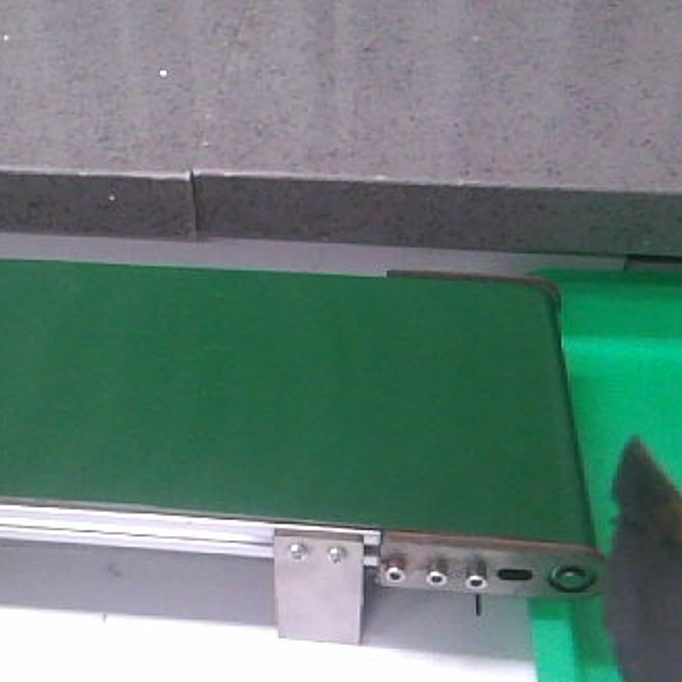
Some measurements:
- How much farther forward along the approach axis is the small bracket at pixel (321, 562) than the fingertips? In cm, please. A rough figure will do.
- About 23 centimeters.
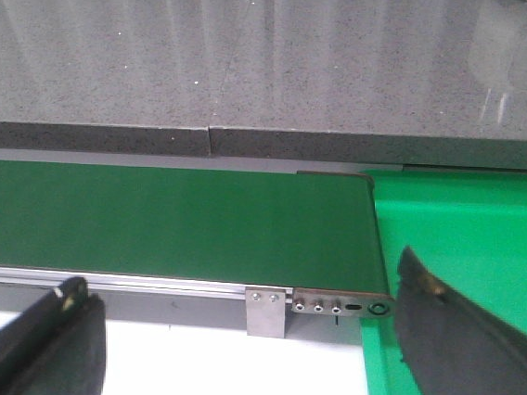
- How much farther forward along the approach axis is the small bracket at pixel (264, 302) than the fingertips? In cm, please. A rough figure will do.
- About 23 centimeters.
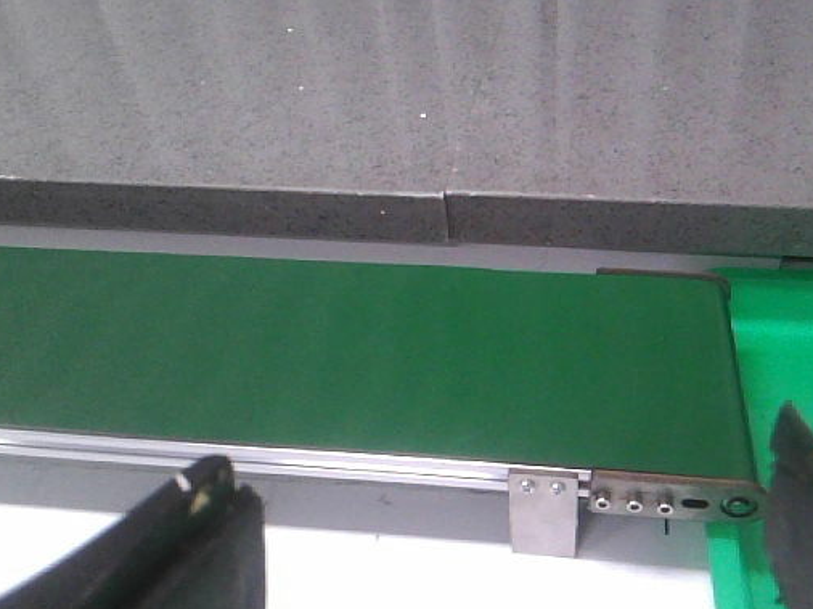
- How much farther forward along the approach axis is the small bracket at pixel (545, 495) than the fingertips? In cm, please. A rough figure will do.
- About 23 centimeters.
